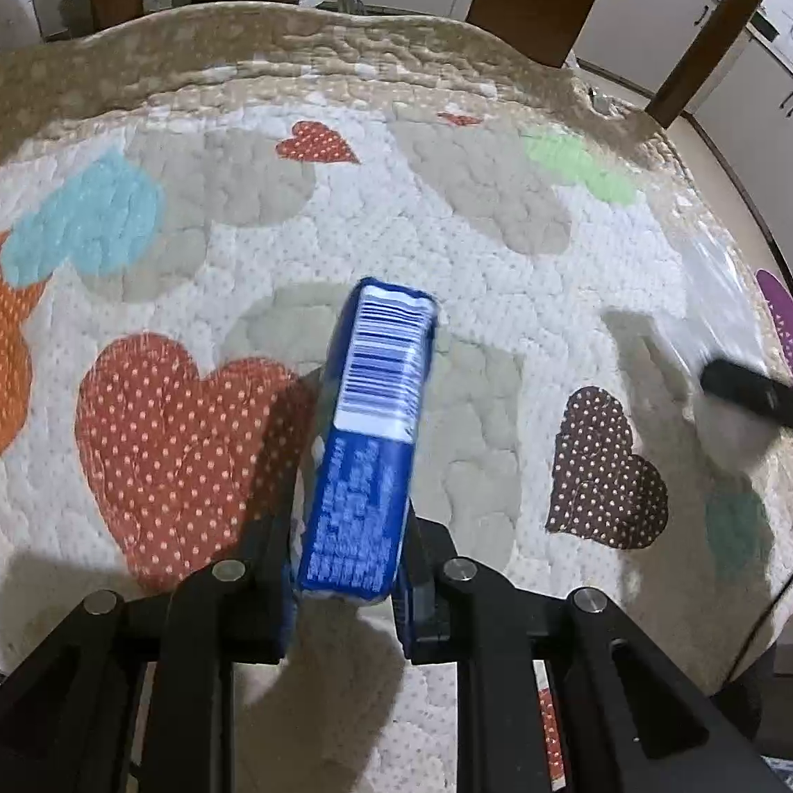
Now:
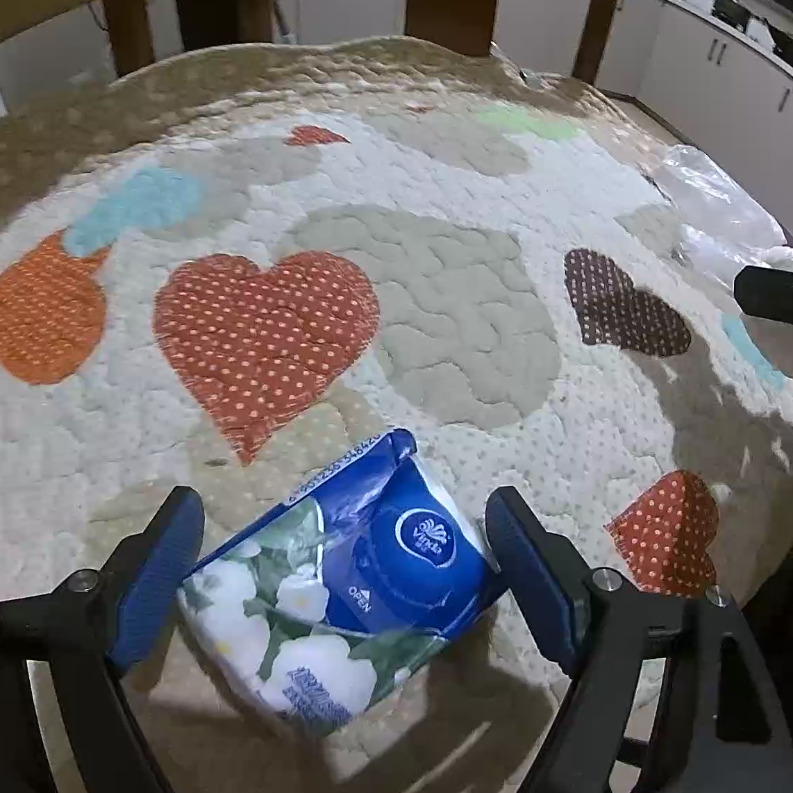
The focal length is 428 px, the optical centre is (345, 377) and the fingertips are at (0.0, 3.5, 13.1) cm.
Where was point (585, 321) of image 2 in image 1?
[558, 500]
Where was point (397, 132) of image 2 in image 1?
[423, 155]
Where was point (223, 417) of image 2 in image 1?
[138, 566]
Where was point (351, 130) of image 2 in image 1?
[368, 138]
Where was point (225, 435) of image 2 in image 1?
[140, 586]
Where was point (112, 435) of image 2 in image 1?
[36, 548]
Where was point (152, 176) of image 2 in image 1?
[112, 170]
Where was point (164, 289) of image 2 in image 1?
[90, 376]
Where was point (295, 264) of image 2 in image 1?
[241, 373]
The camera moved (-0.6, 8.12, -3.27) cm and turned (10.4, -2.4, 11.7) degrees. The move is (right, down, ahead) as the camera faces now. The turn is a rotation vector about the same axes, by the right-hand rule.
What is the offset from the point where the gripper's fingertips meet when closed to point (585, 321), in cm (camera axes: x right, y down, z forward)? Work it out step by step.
Same point in image 1: (558, 500)
Lens distortion: too large to triangulate
Depth by eye ≈ 16.9 cm
Right of the camera ≈ 10.7 cm
Down from the camera ≈ -2.5 cm
Offset = (right, down, depth) - fingertips = (10.7, -2.5, 16.9) - (0.0, 3.5, 13.1) = (10.7, -6.0, 3.8) cm
Is that point where the fingertips would close? no
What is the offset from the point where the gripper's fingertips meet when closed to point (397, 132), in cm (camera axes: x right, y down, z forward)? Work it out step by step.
Same point in image 1: (423, 155)
Lens distortion: too large to triangulate
Depth by eye ≈ 26.1 cm
Right of the camera ≈ 3.6 cm
Down from the camera ≈ -17.0 cm
Offset = (right, down, depth) - fingertips = (3.6, -17.0, 26.1) - (0.0, 3.5, 13.1) = (3.6, -20.5, 13.0) cm
Is that point where the fingertips would close? no
